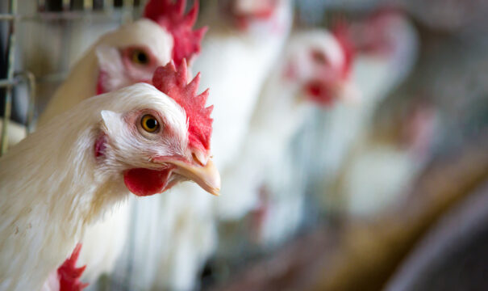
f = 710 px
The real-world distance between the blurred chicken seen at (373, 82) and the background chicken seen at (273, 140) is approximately 18 centimetres.
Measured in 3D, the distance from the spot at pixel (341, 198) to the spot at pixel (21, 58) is 33 centimetres.
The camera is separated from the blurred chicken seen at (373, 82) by 63 centimetres.
